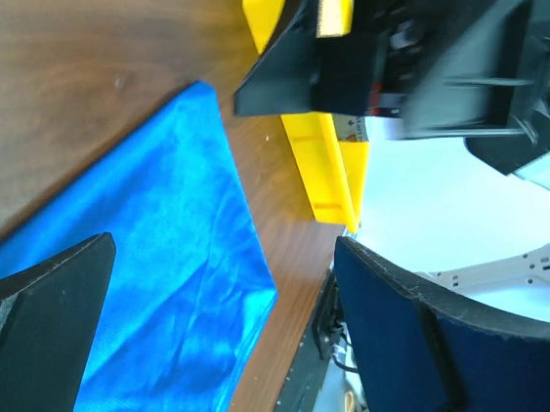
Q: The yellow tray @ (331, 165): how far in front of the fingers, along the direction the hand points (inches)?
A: ~9.9 inches
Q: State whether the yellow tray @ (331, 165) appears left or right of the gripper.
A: right
